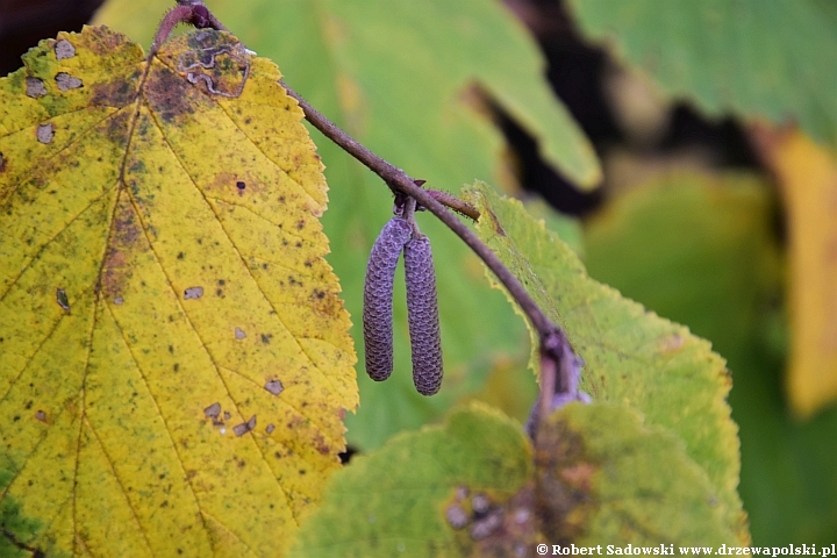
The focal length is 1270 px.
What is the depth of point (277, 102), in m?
0.166
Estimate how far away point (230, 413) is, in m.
0.161
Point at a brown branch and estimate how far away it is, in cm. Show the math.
Pixel: (548, 330)
Edges: (283, 81), (578, 398)
Span in pixels = √((578 - 283)² + (398 - 81)²) = 433 px
Real span ≈ 5.0 cm
Distance from the camera = focal length × real span / span in pixels = 1270 × 5.0 / 433 = 14.7 cm
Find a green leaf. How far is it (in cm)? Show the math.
Pixel: (517, 492)
Edges: (305, 523), (706, 478)
Span in pixels = √((706 - 305)² + (523 - 478)²) = 404 px
Real span ≈ 4.6 cm
Distance from the camera = focal length × real span / span in pixels = 1270 × 4.6 / 404 = 14.5 cm
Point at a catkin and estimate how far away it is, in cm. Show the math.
Pixel: (381, 298)
Edges: (373, 379), (391, 219)
Span in pixels = √((391 - 373)² + (379 - 219)²) = 161 px
Real span ≈ 2.1 cm
Distance from the camera = focal length × real span / span in pixels = 1270 × 2.1 / 161 = 16.6 cm
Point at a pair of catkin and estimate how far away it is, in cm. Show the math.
Pixel: (416, 305)
Edges: (395, 216), (421, 393)
Span in pixels = √((421 - 395)² + (393 - 216)²) = 179 px
Real span ≈ 2.3 cm
Distance from the camera = focal length × real span / span in pixels = 1270 × 2.3 / 179 = 16.3 cm
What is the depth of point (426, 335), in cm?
16.2
